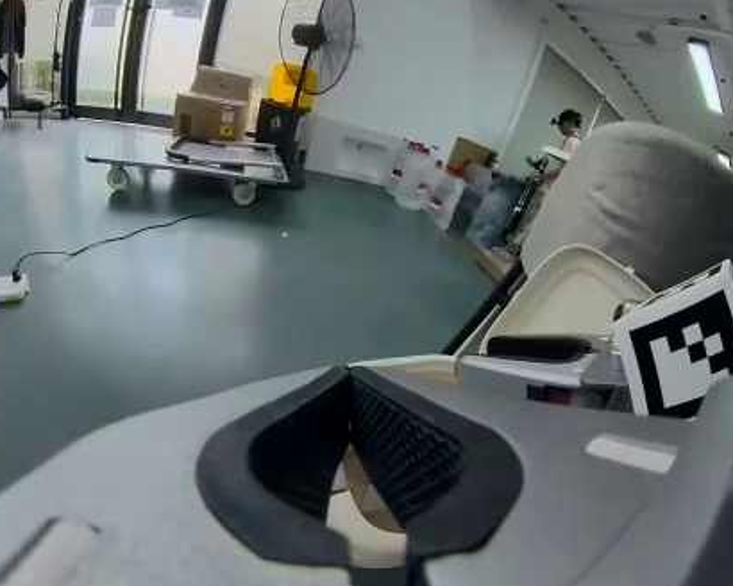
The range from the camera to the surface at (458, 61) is 202.0 cm.
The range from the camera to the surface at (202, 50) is 160.9 cm.
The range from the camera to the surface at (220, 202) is 131.0 cm.
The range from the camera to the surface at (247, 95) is 169.8 cm.
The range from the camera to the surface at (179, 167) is 106.7 cm.
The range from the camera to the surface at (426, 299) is 126.5 cm.
